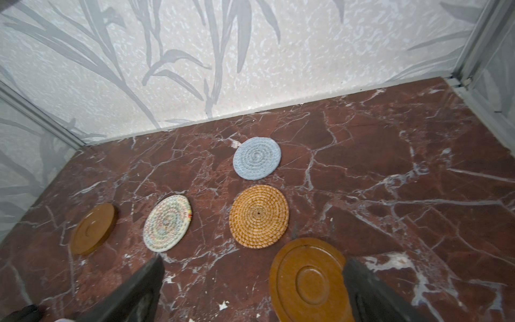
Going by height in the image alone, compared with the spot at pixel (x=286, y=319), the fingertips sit higher.
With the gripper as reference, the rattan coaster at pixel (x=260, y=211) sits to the right.
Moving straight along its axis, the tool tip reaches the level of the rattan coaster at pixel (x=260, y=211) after 0.182 meters.
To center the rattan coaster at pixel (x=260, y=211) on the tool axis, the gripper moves 0.020 meters to the right and 0.126 meters down.
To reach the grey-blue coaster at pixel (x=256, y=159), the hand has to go right.
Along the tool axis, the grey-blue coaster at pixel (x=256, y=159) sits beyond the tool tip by 0.284 meters.
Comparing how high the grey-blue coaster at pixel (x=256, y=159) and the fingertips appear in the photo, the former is higher.
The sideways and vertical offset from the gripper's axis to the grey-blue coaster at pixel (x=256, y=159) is 0.017 meters to the right and 0.081 meters down.
